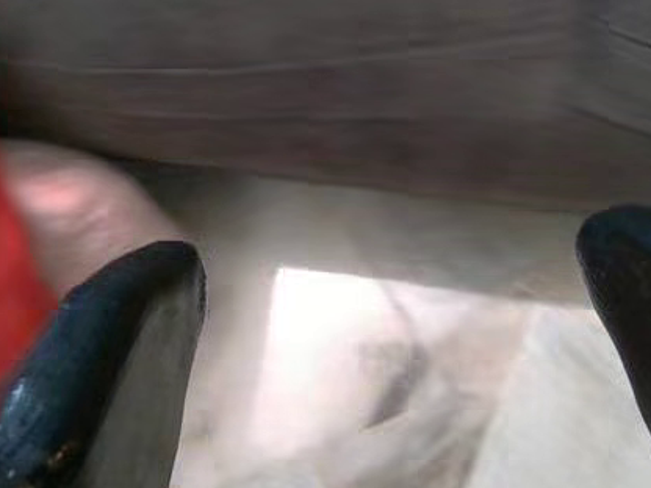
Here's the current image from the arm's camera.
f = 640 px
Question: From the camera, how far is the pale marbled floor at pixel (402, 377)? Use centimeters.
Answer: 64.9 cm

